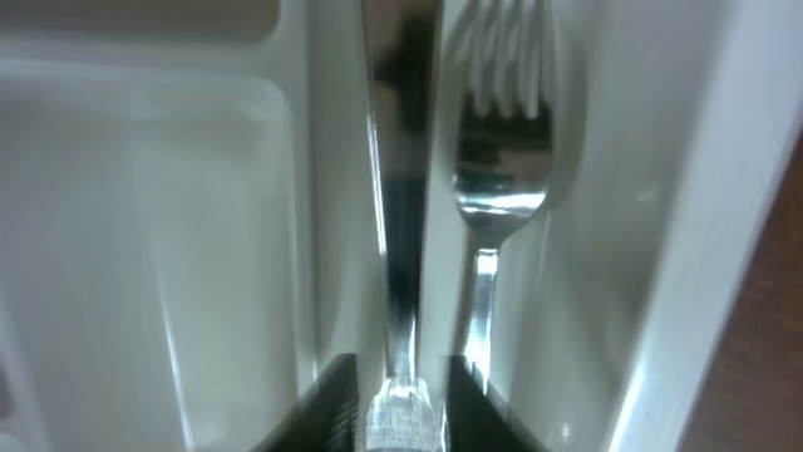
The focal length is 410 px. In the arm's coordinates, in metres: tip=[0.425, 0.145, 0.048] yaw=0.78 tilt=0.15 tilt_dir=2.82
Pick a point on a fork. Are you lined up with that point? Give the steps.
Fork: pixel (503, 188)
Where the gripper would land: (408, 280)
Gap right in the image ~ 0.029 m
Gap up in the image ~ 0.036 m
Image right, in the arm's axes = (cos(yaw), sin(yaw)) = (cos(0.78), sin(0.78)) = (0.711, 0.703)
Image up, in the arm's axes = (-sin(yaw), cos(yaw)) = (-0.703, 0.711)
Move = gap right * image right + gap up * image up = 0.029 * (0.711, 0.703) + 0.036 * (-0.703, 0.711) = (-0.005, 0.046) m
Goal = tip + move = (0.425, 0.145) + (-0.005, 0.046) = (0.420, 0.191) m
Length of the move = sqrt((-0.005)**2 + 0.046**2) = 0.046 m
Lined up (within 0.02 m)? 0.046 >= 0.02, so no
